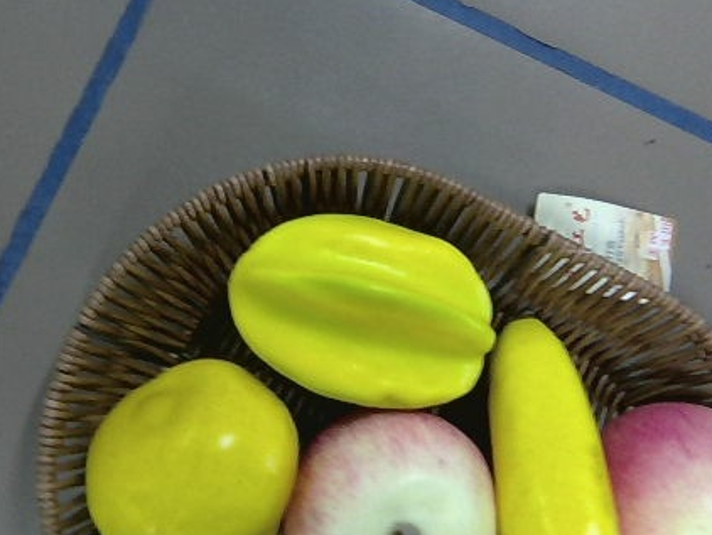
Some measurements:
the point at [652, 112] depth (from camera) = 38.3 centimetres
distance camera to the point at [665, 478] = 29.8 centimetres
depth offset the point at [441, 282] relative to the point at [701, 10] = -9.1 centimetres
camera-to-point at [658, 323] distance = 34.5 centimetres
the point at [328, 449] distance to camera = 29.6 centimetres
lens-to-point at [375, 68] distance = 35.8 centimetres
